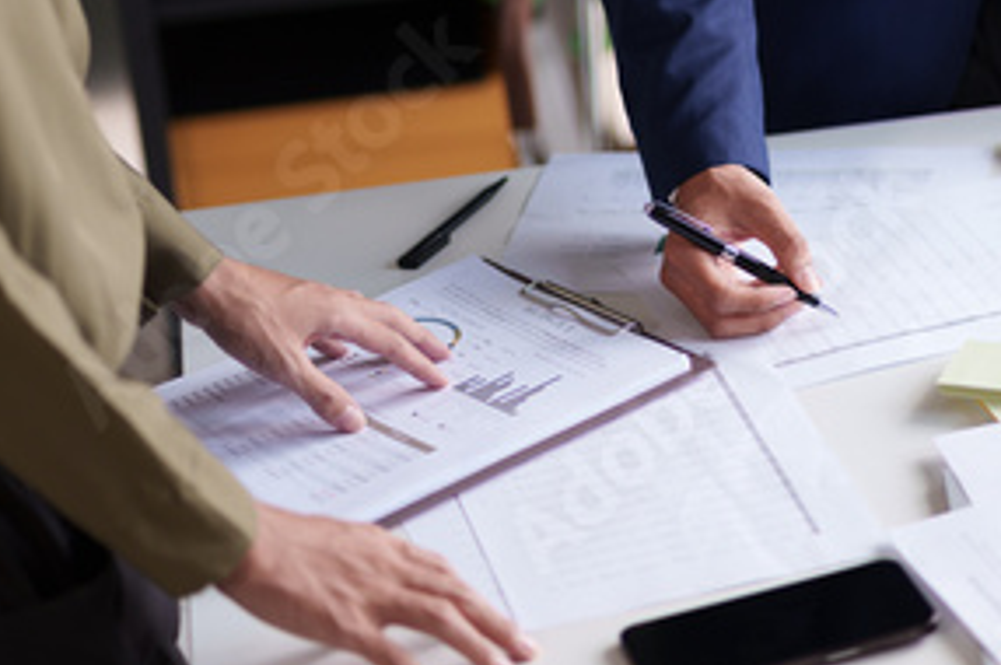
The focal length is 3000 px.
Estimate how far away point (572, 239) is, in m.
1.758
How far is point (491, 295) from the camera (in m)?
1.679
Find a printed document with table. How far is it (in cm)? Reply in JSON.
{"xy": [869, 253], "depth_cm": 170.1}
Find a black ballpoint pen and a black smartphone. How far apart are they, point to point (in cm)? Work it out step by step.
Black ballpoint pen: pixel (729, 250), depth ~ 163.4 cm
Black smartphone: pixel (778, 631), depth ~ 136.4 cm
Offset across the image ~ 17.8 cm
Depth offset = 163.4 - 136.4 = 27.0 cm
Distance = sqrt(offset across the image**2 + depth offset**2) = sqrt(17.8**2 + 27.0**2) = 32.3 cm
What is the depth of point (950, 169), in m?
1.807
